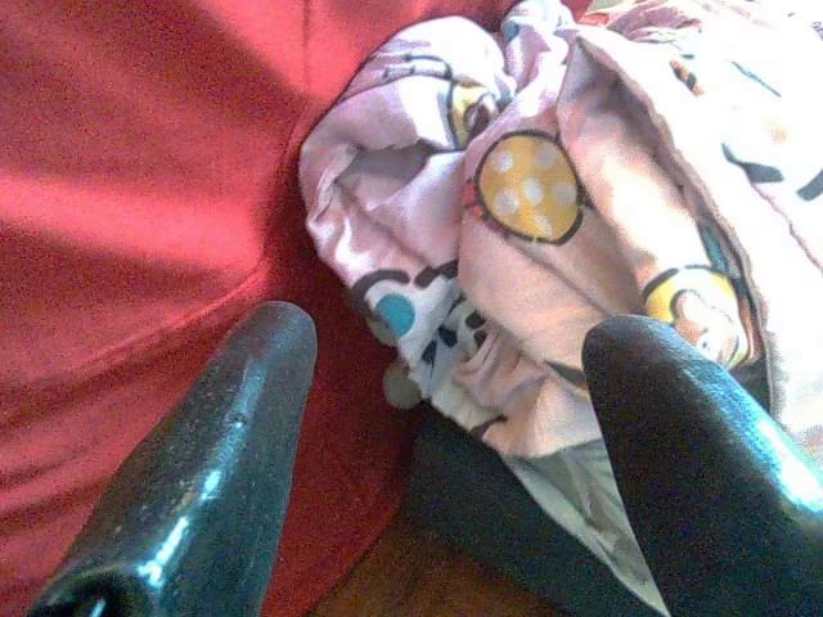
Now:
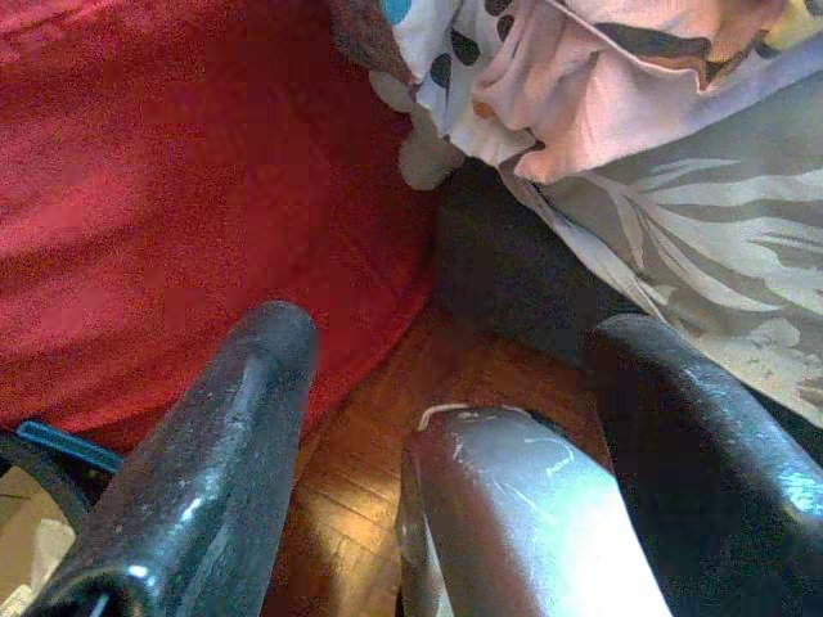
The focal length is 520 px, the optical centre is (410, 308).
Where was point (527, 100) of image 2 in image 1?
[494, 390]
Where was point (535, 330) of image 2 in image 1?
[499, 556]
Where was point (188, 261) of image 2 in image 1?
hidden
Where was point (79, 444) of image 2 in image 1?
out of view
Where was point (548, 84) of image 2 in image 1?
[510, 384]
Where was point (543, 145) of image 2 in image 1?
[506, 420]
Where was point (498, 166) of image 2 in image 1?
[470, 430]
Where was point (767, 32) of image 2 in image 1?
hidden
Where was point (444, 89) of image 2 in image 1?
[430, 365]
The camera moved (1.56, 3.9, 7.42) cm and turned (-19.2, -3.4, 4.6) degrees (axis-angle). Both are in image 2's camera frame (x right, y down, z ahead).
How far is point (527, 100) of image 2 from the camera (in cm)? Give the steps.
In image 1: (494, 390)
Lens distortion: small
Corrected for the turn = (494, 390) rotated by (19.2, 3.4, -4.6) degrees = (526, 206)
Parallax in y = 206 − 100 = 106 px
Pixels from centre = 206 − 308 = -102 px
Depth = (focal length × move down − pixels from centre × move ahead) / parallax = (520 × 3.9 − (-102) × 7.42) / 106 = (2028 − (-756.84)) / 106 = 2784.84 / 106 = 26.3 cm
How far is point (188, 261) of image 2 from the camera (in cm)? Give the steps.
In image 1: hidden, so can't triangulate
Depth by eye ≈ 32.7 cm
